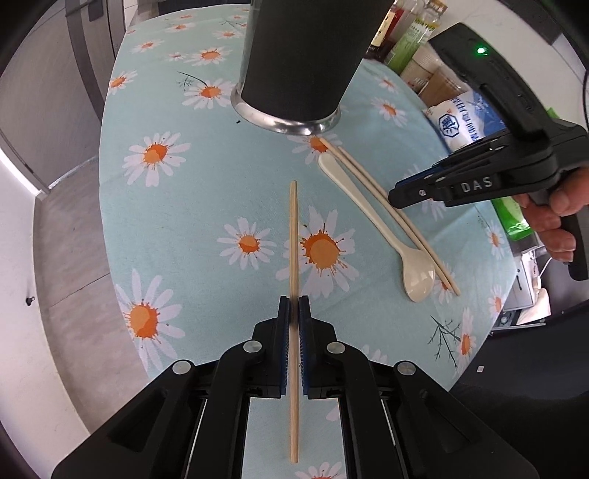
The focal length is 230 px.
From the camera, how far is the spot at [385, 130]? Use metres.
Its depth is about 0.237 m.

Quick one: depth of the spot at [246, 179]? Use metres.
Estimated at 0.170 m.

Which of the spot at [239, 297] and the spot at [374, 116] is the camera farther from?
It would be the spot at [374, 116].

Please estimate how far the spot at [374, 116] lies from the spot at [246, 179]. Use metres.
Roughly 0.191 m.

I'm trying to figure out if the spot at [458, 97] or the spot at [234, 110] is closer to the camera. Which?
The spot at [234, 110] is nearer.

